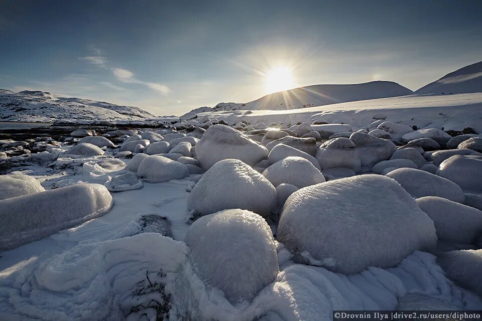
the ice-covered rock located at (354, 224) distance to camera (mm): 1324
